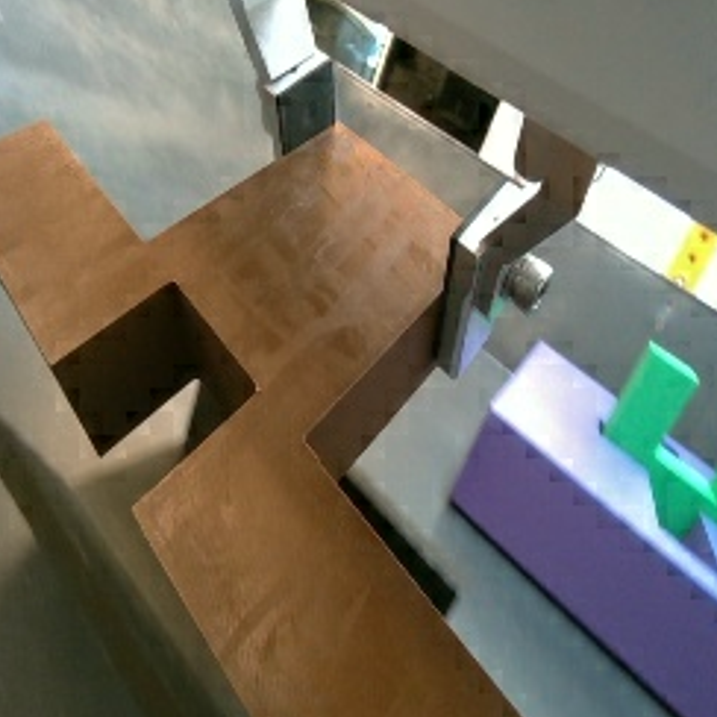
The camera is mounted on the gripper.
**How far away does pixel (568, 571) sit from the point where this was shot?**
24.7 centimetres.

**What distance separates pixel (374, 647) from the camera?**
8.1 centimetres.

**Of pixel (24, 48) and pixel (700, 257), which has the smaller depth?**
Pixel (24, 48).

